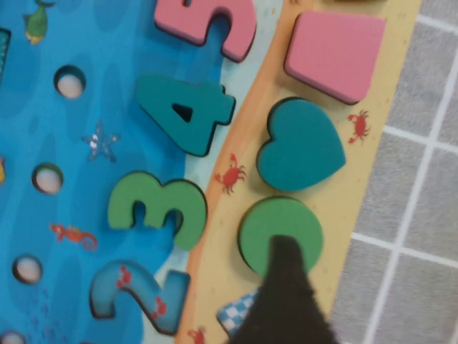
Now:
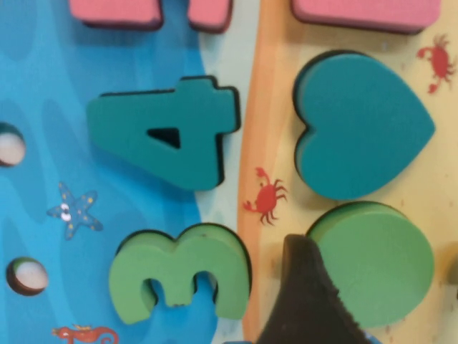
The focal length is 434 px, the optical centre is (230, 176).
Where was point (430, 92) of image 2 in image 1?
[349, 141]
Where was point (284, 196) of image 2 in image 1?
[243, 178]
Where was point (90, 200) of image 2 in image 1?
[114, 139]
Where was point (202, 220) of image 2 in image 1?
[184, 177]
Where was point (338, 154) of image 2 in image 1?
[285, 159]
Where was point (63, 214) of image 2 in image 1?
[92, 142]
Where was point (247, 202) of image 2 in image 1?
[218, 174]
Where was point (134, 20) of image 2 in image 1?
[189, 36]
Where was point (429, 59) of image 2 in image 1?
[354, 122]
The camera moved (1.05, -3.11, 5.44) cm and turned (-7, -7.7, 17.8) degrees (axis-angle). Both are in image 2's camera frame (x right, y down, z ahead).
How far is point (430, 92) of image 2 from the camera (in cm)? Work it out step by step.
Same point in image 1: (349, 141)
Lens distortion: small
Without the rotation = (349, 141) rotated by (7, 7.7, -17.8) degrees = (391, 38)
Shift in y = 38 − 92 = -54 px
Pixels from centre = 38 − 176 = -138 px
Depth = (focal length × move down − pixels from centre × move ahead) ÷ shift = (434 × (-3.11) − (-138) × 5.44) ÷ (-54) = (-1349.74 − (-750.72)) ÷ (-54) = -599.02 ÷ (-54) = 11.1 cm
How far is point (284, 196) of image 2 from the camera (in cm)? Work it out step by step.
Same point in image 1: (243, 178)
Lens distortion: small
Without the rotation = (243, 178) rotated by (7, 7.7, -17.8) degrees = (293, 112)
Shift in y = 112 − 196 = -84 px
Pixels from centre = 112 − 176 = -64 px
Depth = (focal length × move down − pixels from centre × move ahead) ÷ shift = (434 × (-3.11) − (-64) × 5.44) ÷ (-84) = (-1349.74 − (-348.16)) ÷ (-84) = -1001.58 ÷ (-84) = 11.9 cm
